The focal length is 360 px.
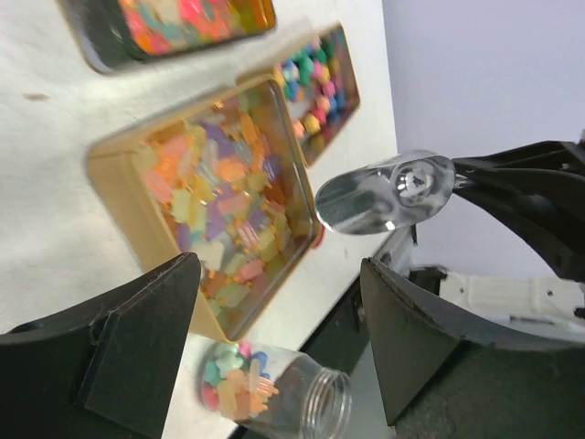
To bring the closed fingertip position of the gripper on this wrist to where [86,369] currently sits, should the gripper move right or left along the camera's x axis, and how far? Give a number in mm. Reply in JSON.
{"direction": "left", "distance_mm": 35}

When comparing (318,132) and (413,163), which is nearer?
(413,163)

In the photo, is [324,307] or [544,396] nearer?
[544,396]

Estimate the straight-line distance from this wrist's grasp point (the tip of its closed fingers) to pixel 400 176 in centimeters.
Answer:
14.0

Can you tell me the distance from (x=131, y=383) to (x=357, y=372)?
62.8 centimetres

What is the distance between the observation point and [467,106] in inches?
30.24

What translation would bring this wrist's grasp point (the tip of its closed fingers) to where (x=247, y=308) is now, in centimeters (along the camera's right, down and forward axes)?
(-3.5, 6.2, 18.4)

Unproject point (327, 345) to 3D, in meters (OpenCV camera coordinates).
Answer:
(0.057, 0.186, 0.550)

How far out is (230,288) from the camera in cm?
34.8

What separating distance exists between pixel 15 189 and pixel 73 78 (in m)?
0.08

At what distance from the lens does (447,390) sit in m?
0.07

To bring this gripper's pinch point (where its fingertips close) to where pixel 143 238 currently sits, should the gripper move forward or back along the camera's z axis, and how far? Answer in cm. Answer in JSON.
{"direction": "forward", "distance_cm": 10.4}

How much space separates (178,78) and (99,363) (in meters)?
0.29

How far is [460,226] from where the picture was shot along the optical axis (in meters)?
0.88

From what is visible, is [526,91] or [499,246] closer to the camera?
[526,91]

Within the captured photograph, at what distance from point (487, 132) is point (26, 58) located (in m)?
0.81

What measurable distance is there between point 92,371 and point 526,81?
2.824 ft

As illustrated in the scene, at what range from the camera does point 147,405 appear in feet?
0.33

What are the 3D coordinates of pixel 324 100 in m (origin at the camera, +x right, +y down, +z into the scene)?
(0.046, -0.166, 0.484)

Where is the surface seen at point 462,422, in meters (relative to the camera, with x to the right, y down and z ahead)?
(0.031, 0.036, 0.064)

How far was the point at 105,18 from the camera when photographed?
21.4cm

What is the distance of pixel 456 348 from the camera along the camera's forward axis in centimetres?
6.3

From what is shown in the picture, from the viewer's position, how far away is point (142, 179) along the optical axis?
0.22 metres

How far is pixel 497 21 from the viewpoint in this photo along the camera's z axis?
0.68 m

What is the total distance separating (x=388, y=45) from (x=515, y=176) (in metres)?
0.65

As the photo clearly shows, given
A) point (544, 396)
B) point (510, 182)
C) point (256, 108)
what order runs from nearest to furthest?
point (544, 396) < point (510, 182) < point (256, 108)

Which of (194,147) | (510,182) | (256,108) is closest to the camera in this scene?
(510,182)
